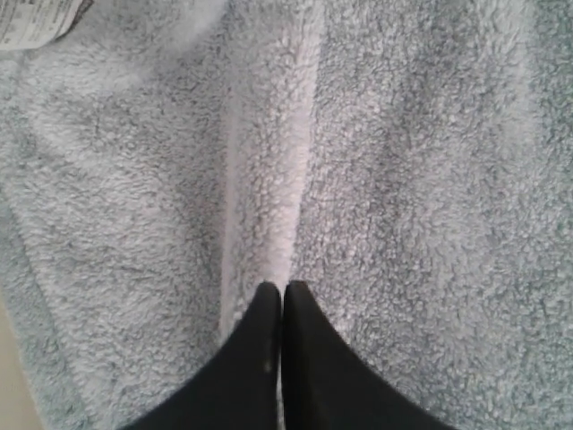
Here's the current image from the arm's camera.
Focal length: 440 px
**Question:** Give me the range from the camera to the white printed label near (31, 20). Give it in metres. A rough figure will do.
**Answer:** 0.18 m

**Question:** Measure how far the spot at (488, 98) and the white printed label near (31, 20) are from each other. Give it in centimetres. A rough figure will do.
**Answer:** 18 cm

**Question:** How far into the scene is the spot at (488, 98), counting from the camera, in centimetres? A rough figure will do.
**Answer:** 16 cm

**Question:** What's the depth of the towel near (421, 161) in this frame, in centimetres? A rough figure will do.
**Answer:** 16 cm

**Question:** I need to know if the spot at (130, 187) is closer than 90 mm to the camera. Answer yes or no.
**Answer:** No

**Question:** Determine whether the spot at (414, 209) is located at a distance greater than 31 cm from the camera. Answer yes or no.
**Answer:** No

